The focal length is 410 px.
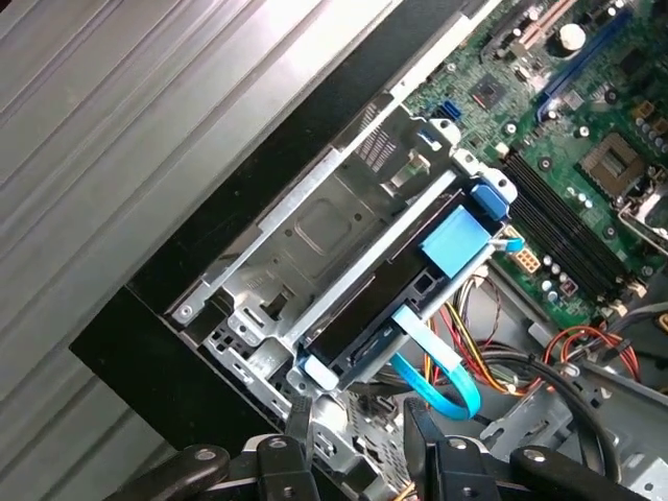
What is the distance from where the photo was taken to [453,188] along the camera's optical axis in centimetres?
18.6

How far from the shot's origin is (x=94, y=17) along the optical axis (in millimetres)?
327

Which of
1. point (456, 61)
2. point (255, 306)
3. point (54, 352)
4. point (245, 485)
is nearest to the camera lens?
point (245, 485)

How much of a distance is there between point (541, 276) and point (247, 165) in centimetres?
26.2

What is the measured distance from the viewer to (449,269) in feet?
0.595

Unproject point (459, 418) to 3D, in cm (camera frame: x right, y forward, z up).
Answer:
(6.1, 20.1, -7.9)

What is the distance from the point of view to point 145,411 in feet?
0.537

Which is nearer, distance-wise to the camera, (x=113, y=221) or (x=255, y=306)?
(x=255, y=306)

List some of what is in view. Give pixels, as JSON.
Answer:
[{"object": "coloured cables", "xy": [474, 350]}]

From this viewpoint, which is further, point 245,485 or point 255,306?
point 255,306

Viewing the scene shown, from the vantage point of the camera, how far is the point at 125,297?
0.161 m

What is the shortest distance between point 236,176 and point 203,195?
0.187 metres

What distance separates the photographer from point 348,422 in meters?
0.233

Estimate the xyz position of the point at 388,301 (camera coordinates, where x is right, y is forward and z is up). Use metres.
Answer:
(0.024, 0.185, -0.020)

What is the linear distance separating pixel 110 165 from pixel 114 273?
0.291 ft

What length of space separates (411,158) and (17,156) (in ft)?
1.048

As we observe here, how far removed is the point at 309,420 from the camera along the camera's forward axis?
0.129 metres

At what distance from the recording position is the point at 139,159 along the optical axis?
33.4 centimetres
